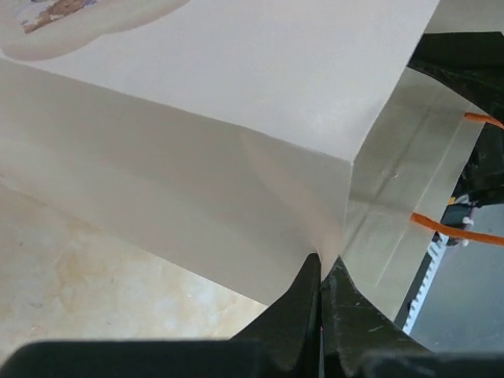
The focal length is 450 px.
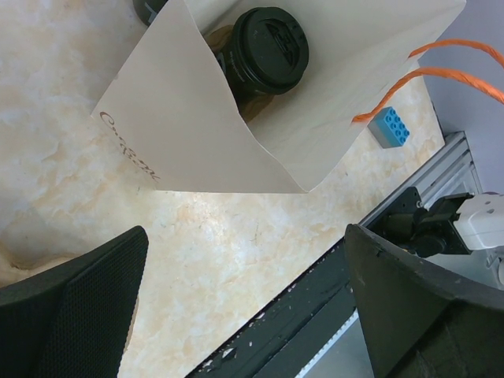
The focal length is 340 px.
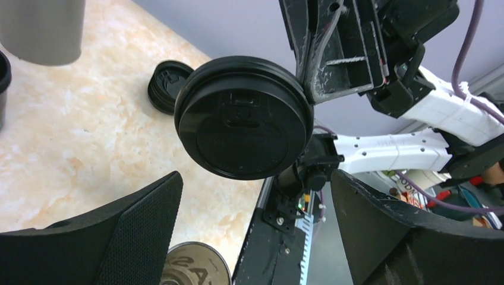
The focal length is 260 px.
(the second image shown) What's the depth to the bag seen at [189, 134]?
about 217 millimetres
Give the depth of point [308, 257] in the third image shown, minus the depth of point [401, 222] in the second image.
-86 millimetres
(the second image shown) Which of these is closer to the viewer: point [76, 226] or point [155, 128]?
point [155, 128]
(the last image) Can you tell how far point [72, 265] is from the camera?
about 61 millimetres
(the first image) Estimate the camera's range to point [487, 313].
about 546 millimetres
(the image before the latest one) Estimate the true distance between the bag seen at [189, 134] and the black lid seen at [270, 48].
about 175 millimetres
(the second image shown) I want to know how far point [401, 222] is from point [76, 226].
about 480 millimetres
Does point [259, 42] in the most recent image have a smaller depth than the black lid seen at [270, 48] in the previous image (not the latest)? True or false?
false
